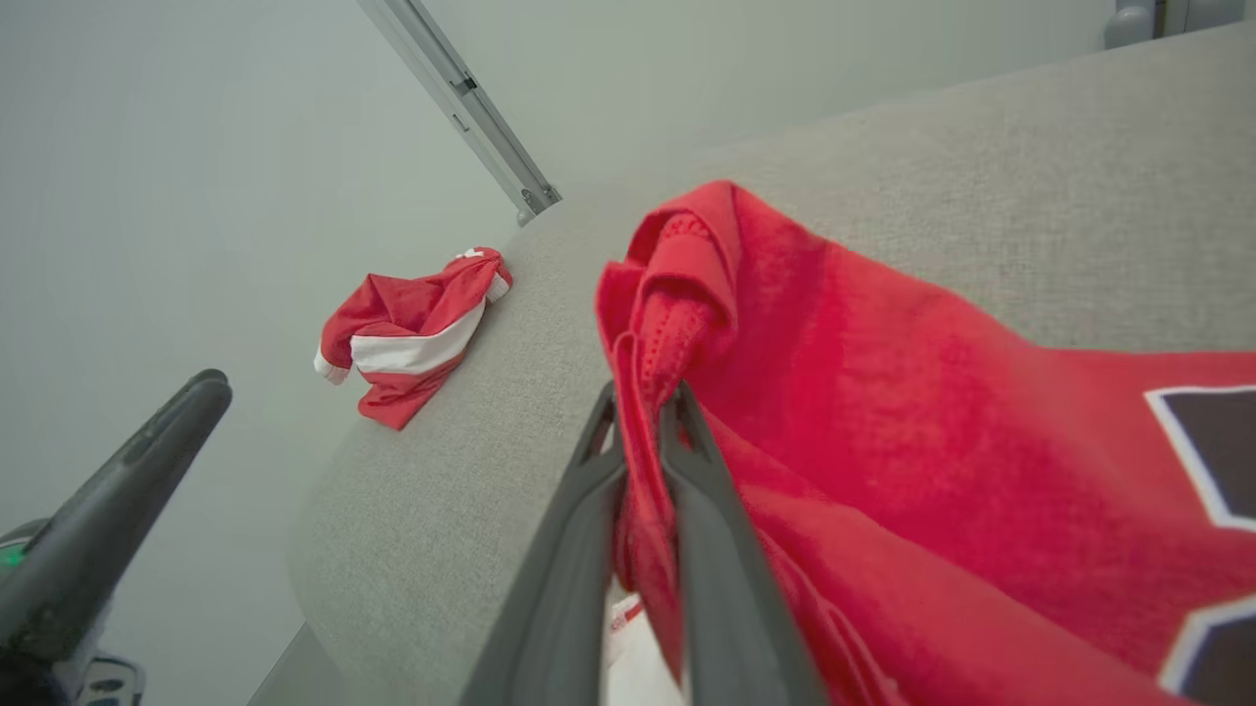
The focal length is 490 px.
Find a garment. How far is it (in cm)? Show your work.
Location: (398, 329)
Opposite edges: (368, 276), (459, 360)
Size in pixels = √((459 − 368)² + (360 − 276)²) = 124 px
Real size ≈ 10.1 cm
Distance = focal length × real size / size in pixels = 490 × 10.1 / 124 = 39.9 cm
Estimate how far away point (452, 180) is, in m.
0.925
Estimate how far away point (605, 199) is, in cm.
49.3
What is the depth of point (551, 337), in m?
0.354
